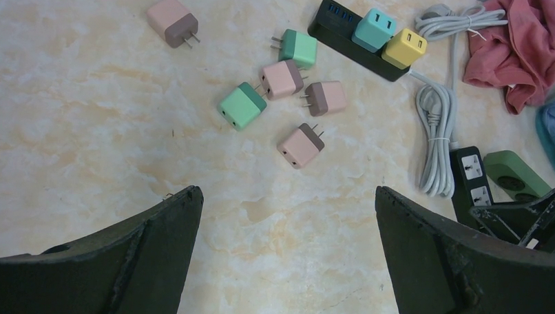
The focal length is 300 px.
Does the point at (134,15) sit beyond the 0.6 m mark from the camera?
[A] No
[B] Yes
A
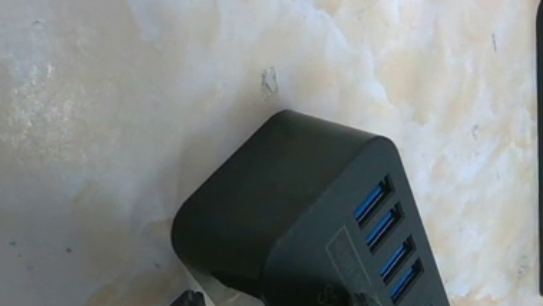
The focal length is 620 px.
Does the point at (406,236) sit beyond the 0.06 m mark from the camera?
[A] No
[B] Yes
B
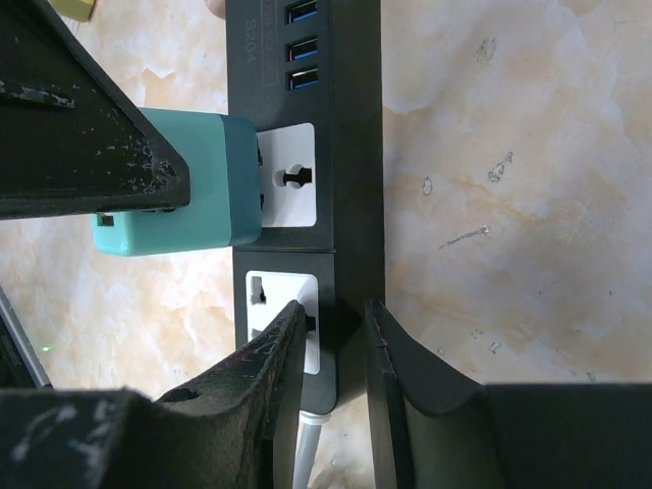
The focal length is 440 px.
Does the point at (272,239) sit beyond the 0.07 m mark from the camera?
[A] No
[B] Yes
B
